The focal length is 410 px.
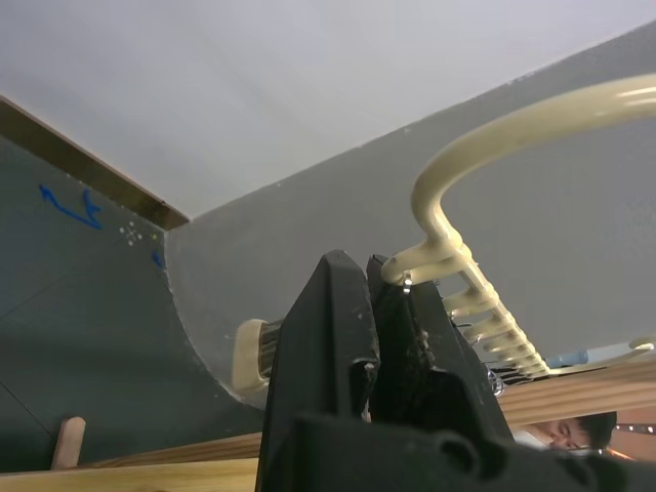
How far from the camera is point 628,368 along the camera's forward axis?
0.438 meters

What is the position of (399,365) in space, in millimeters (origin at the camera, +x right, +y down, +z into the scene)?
(13, 20, 70)

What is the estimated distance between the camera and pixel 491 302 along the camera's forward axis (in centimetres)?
9.8

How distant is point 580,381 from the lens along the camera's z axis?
1.521 feet

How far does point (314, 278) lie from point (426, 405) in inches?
1.21

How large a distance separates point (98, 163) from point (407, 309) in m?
1.030

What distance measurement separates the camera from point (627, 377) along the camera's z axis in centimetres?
43.8

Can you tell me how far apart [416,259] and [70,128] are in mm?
942

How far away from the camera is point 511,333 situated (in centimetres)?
11.7

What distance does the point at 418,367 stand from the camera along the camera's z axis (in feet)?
0.213

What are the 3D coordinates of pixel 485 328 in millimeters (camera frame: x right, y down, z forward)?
(43, 22, 109)

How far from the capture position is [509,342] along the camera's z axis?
0.403ft

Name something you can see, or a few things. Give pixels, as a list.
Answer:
- hanger (513, 133)
- person (574, 431)

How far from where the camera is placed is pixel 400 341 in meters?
0.071
